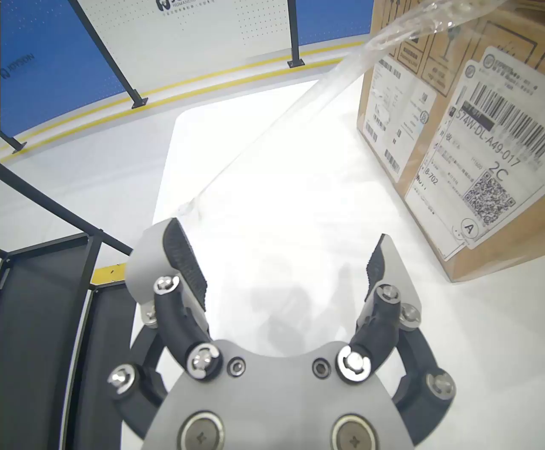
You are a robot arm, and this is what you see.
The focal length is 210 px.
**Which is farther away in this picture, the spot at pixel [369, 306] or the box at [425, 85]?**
box at [425, 85]

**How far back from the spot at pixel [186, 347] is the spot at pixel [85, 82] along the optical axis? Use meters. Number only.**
1.446

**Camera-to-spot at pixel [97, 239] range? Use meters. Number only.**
0.511

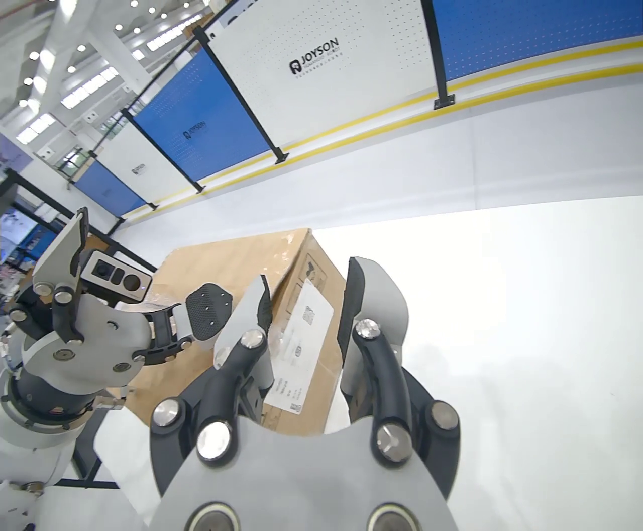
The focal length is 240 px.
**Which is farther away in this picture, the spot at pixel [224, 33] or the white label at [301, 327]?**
spot at pixel [224, 33]

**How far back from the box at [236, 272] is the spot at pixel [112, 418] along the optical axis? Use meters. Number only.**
0.216

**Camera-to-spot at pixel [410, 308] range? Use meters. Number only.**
0.331

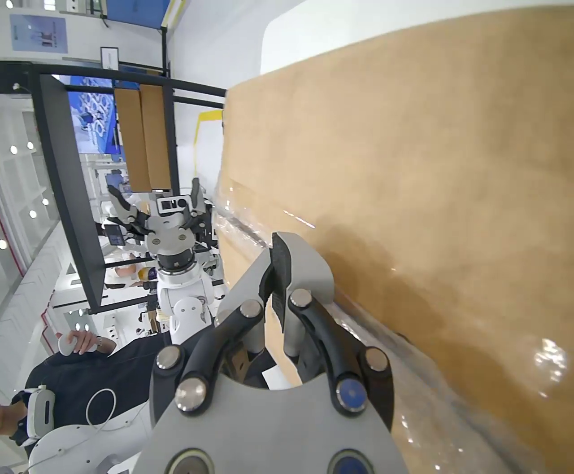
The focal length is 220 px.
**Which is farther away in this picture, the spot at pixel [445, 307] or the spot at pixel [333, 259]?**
spot at pixel [333, 259]

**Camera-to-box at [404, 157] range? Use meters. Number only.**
0.083

